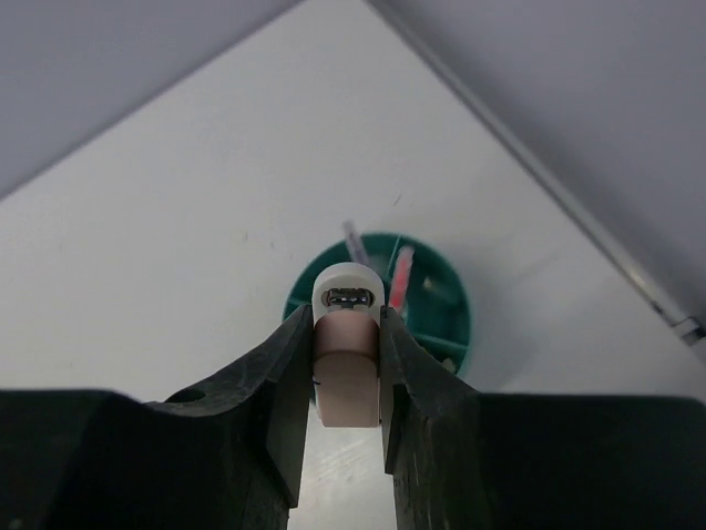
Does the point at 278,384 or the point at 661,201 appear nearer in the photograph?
the point at 278,384

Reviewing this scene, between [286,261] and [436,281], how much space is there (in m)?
0.196

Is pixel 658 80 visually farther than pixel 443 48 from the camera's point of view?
No

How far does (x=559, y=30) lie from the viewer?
34.5 cm

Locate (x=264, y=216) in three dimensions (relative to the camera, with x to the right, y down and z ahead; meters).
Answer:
(-0.102, -0.056, 0.505)

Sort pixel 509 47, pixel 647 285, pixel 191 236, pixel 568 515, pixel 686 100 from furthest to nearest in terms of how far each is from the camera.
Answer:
pixel 191 236 > pixel 509 47 > pixel 647 285 > pixel 686 100 > pixel 568 515

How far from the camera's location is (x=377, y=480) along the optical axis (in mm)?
375

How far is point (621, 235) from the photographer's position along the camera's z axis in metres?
0.407

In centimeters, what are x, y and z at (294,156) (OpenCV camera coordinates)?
(-7.0, -13.0, 52.4)

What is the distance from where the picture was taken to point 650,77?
0.955 ft

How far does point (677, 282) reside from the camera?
371mm

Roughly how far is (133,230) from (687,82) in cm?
57.1

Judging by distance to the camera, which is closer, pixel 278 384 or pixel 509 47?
pixel 278 384

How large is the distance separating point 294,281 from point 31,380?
33.8 cm

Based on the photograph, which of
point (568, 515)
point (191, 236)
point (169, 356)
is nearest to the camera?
point (568, 515)

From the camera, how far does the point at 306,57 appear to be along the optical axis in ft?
1.894

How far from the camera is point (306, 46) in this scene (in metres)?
0.584

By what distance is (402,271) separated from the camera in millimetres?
278

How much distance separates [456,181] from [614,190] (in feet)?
0.488

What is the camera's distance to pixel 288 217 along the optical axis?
495mm

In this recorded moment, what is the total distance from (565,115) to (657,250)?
5.82 inches

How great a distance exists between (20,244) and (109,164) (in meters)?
0.161

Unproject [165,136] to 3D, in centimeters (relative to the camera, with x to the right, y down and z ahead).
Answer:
(-25.6, -17.5, 59.6)
